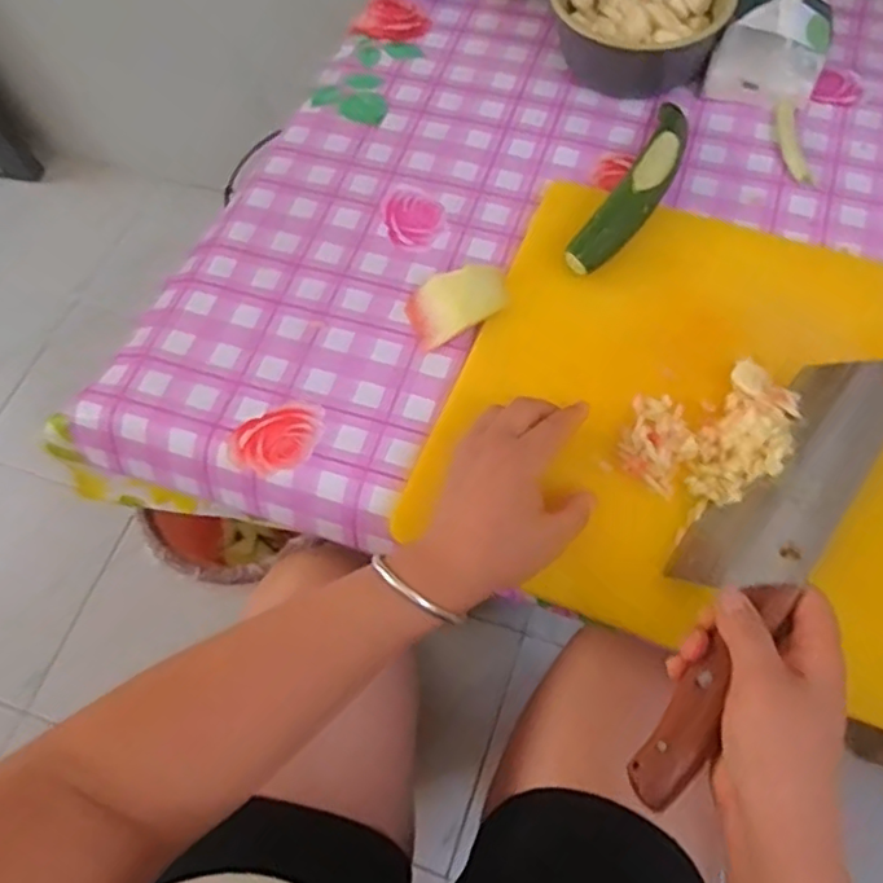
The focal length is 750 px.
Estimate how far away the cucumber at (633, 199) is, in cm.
60.6
